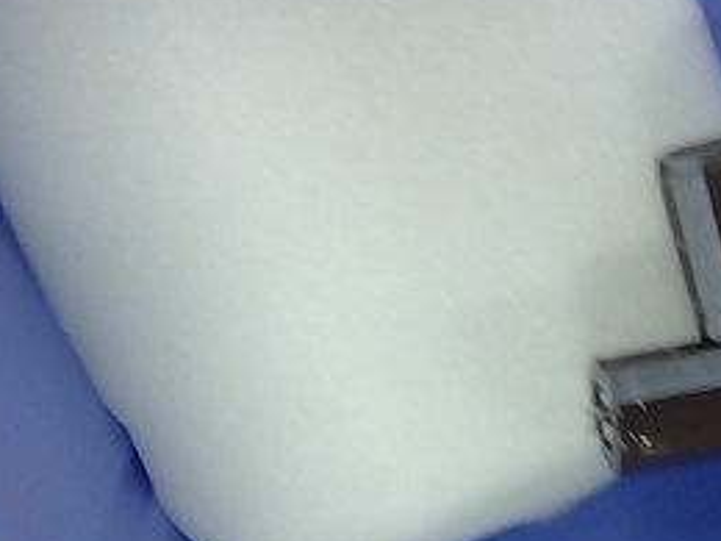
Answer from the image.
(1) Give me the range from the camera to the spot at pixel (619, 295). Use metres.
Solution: It's 0.324 metres away.
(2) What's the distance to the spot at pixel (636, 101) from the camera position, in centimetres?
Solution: That's 31.5 centimetres.
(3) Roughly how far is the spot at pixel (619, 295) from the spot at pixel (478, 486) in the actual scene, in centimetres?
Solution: Just about 6.2 centimetres.
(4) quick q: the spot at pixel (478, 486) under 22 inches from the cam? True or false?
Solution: true
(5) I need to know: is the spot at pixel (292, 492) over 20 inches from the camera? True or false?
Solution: false
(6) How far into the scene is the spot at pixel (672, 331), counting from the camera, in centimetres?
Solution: I'd estimate 32.5 centimetres.
